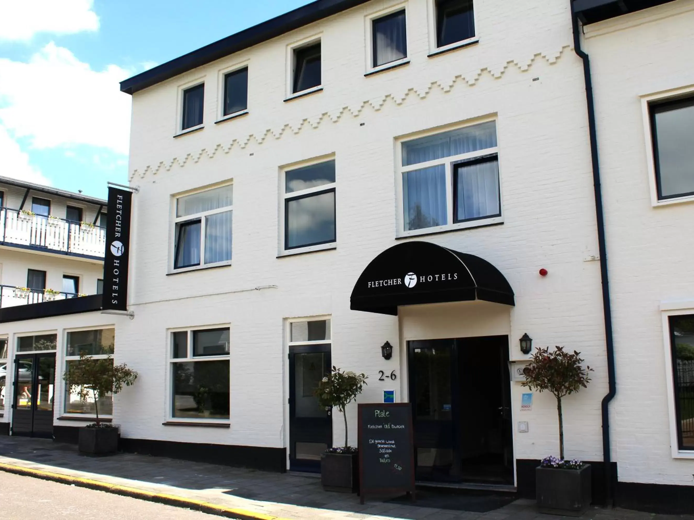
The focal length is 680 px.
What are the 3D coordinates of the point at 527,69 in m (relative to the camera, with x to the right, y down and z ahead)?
(2.74, -2.89, 10.23)

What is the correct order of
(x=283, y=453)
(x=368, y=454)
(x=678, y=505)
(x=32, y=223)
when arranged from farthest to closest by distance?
(x=32, y=223) > (x=283, y=453) > (x=368, y=454) > (x=678, y=505)

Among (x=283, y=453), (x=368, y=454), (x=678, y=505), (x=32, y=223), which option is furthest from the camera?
(x=32, y=223)

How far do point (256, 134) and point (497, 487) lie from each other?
314 inches

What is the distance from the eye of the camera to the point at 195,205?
14705 millimetres

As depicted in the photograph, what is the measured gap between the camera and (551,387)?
8963 mm

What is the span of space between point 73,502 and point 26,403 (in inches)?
369

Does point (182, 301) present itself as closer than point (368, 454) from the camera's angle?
No

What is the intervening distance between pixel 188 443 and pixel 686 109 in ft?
35.0

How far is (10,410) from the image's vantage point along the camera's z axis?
18295 millimetres

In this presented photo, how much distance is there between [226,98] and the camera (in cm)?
1460

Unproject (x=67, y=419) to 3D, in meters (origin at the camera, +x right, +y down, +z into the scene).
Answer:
(-6.68, 3.81, 16.29)

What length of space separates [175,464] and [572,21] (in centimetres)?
1051

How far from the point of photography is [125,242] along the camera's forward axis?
15085 millimetres

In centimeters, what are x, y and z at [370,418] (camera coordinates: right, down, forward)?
(35, 233, 995)

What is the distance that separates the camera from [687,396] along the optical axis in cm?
844

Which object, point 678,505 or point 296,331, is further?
point 296,331

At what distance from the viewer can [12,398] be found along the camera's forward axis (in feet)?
59.8

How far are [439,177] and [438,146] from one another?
0.53m

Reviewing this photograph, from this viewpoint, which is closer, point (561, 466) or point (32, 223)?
point (561, 466)

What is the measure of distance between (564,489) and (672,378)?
6.37 feet

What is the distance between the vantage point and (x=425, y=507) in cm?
914

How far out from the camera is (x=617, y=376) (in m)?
8.86
